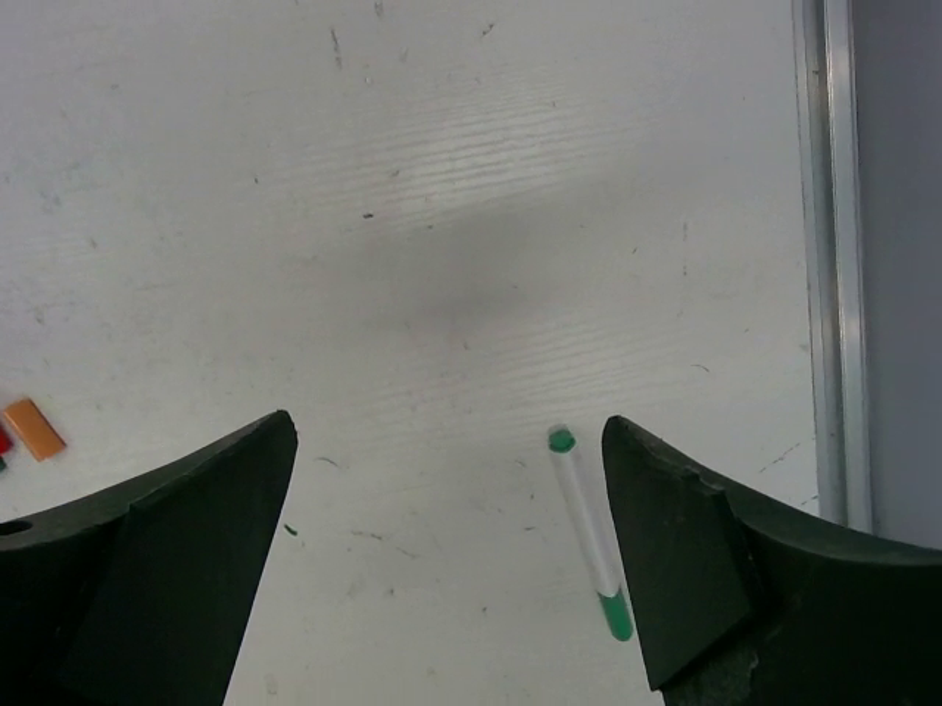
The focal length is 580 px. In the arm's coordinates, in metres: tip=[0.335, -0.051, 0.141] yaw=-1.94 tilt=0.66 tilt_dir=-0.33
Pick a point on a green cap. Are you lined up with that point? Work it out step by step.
Green cap: at (614, 615)
Where the gripper would land if it went straight down: (466, 336)
Gap right in the picture: about 0.081 m
Gap up in the picture: about -0.153 m
Picture right, in the arm's axes = (cos(yaw), sin(yaw)) = (cos(-1.94), sin(-1.94)) = (-0.361, -0.933)
Picture up, in the arm's axes = (-sin(yaw), cos(yaw)) = (0.933, -0.361)
Move = gap right * picture right + gap up * picture up = 0.081 * (-0.361, -0.933) + (-0.153) * (0.933, -0.361) = (-0.172, -0.020) m
New position = tip + move = (0.335, -0.051) + (-0.172, -0.020) = (0.163, -0.071) m
Distance to move = sqrt((-0.172)^2 + (-0.020)^2) = 0.173 m
Lined up (within 0.02 m)? 0.173 >= 0.02, so no
